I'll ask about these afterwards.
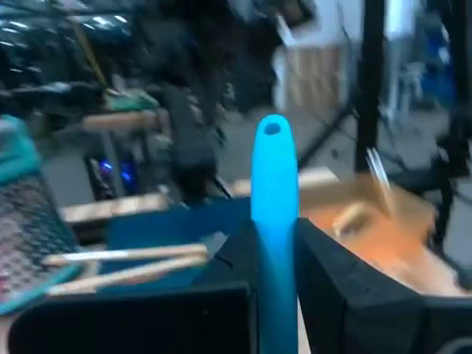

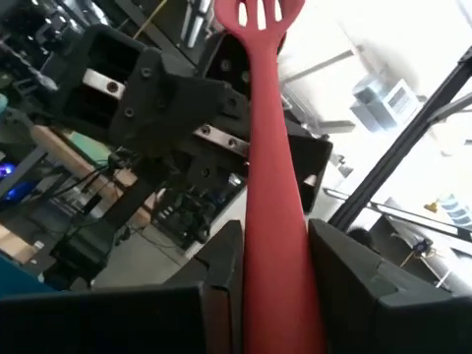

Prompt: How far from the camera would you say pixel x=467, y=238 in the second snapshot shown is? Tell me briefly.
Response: 2.68 meters or so.

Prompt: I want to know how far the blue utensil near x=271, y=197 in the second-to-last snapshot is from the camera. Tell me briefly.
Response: Somewhere near 0.10 meters.

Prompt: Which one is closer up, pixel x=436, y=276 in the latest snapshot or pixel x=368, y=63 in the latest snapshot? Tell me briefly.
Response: Should be pixel x=368, y=63 in the latest snapshot.

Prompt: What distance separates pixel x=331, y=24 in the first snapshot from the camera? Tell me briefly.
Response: 4.31 meters, roughly.

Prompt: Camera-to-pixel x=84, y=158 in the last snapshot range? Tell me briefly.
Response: Approximately 1.80 meters.

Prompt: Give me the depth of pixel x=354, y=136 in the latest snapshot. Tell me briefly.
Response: 4.23 meters, roughly.

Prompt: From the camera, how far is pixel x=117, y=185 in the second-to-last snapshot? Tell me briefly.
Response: Close to 1.98 meters.

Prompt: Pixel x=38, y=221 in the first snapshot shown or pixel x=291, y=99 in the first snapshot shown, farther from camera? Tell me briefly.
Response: Pixel x=291, y=99 in the first snapshot shown.

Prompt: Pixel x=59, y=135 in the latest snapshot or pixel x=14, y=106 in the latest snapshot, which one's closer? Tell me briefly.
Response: Looks like pixel x=59, y=135 in the latest snapshot.

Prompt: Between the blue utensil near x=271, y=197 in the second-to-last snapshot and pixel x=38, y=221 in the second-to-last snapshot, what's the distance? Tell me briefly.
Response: Around 0.50 meters, point to point.

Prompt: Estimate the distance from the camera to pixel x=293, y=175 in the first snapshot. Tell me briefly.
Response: Maybe 0.10 meters.

